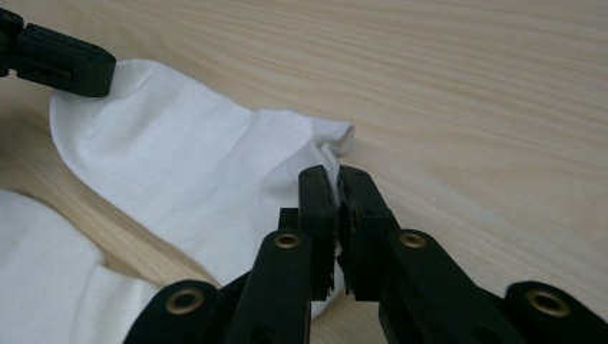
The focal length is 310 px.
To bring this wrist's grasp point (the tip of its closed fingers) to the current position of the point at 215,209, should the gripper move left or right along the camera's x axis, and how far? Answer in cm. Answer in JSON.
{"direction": "left", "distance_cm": 4.8}

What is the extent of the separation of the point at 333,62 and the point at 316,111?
0.040 m

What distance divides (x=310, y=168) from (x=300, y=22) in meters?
0.154

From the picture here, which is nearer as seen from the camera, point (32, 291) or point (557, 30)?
point (32, 291)

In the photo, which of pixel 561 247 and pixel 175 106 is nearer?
pixel 561 247

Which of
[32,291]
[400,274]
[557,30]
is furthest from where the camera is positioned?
[557,30]

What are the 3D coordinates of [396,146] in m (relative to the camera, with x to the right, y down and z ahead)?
(0.046, -0.012, 0.153)

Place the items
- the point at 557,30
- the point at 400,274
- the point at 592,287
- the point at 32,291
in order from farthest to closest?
the point at 557,30, the point at 32,291, the point at 592,287, the point at 400,274

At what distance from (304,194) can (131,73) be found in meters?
0.150

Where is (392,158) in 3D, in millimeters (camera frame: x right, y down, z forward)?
(43, -6, 151)

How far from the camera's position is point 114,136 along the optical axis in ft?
0.551

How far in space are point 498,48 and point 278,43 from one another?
5.22 inches

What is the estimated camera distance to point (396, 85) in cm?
17.4

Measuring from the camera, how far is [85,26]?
10.51 inches

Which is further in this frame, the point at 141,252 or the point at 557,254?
the point at 141,252

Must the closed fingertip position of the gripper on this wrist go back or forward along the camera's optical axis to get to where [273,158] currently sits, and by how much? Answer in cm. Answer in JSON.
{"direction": "forward", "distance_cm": 3.1}

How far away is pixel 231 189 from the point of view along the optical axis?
0.142m

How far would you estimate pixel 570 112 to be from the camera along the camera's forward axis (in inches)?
5.80

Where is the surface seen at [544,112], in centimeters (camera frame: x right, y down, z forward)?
(11.6, -2.9, 15.0)

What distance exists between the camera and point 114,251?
0.150 m

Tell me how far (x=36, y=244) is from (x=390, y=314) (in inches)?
7.01

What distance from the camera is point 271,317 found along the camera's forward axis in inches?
1.96

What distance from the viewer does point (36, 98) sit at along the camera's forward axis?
225mm

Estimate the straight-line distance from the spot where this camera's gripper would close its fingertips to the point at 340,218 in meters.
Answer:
0.022

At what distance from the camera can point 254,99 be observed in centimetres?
18.6

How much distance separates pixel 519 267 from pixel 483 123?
0.227 feet

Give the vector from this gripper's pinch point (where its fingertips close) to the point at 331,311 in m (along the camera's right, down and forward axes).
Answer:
(0.002, 0.048, 0.008)
